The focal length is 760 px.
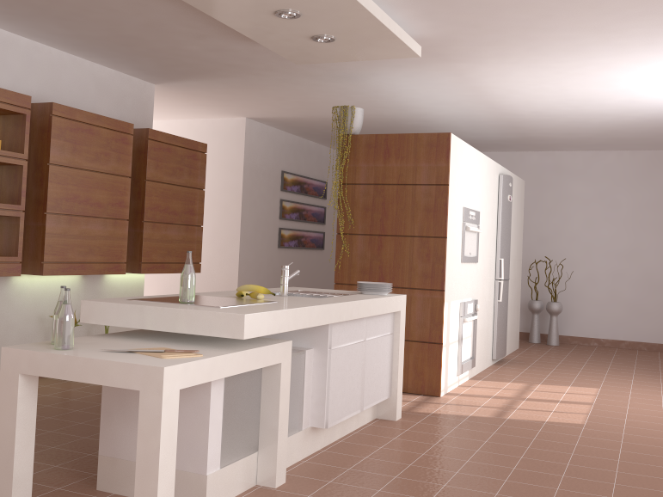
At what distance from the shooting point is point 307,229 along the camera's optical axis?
1009cm

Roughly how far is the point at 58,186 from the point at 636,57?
413 centimetres

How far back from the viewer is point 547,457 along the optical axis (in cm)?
420

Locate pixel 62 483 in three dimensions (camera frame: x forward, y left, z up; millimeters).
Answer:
(3325, 1170, -1021)

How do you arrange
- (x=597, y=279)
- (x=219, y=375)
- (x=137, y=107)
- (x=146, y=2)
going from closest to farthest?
1. (x=219, y=375)
2. (x=146, y=2)
3. (x=137, y=107)
4. (x=597, y=279)

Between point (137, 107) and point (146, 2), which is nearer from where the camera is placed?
point (146, 2)

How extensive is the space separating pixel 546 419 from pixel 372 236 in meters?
1.86

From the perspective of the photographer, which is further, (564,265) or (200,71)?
(564,265)

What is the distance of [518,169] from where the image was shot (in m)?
10.2

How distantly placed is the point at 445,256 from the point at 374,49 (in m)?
1.74

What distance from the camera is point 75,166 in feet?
17.8

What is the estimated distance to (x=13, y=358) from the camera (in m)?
2.84

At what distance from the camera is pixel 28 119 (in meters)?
5.00

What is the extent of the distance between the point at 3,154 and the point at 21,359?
243 cm

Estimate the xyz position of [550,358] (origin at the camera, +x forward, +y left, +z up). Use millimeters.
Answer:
(8332, -2365, -1189)

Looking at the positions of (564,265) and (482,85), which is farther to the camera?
(564,265)

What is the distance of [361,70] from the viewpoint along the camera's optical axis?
5988 mm

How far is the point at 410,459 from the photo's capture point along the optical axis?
4005 mm

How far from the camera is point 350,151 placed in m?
6.10

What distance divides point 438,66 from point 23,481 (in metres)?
4.17

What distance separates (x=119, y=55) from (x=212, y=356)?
3.70m

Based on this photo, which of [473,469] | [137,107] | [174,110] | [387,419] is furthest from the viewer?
[174,110]

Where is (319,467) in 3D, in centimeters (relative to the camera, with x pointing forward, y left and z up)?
(378, 6, -107)
